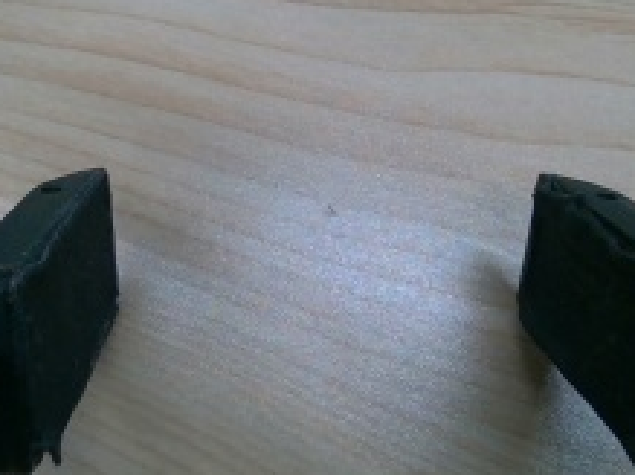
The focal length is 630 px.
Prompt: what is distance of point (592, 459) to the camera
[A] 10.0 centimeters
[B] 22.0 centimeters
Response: A

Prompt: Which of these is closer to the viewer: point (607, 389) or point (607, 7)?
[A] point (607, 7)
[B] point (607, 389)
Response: B

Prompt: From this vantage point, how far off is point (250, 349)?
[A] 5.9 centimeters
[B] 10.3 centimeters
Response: B

